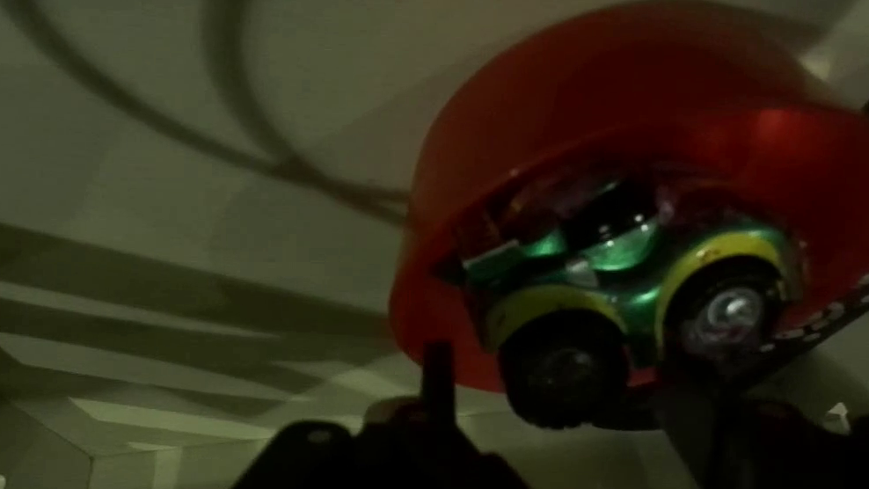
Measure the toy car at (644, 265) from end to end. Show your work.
Physical span ≈ 6.8 cm
Edge pixels: (477, 334), (761, 218)
Apparent span = √((761 - 477)² + (334 - 218)²) = 307 px
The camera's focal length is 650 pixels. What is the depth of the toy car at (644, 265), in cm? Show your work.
Depth = focal length · physical span / apparent span = 650 · 6.8 / 307 = 14.4 cm
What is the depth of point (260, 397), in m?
0.288
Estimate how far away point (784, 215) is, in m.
0.153
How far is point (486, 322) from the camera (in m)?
0.145
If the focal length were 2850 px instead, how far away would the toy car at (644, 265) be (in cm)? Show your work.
Depth = focal length · physical span / apparent span = 2850 · 6.8 / 307 = 63.1 cm
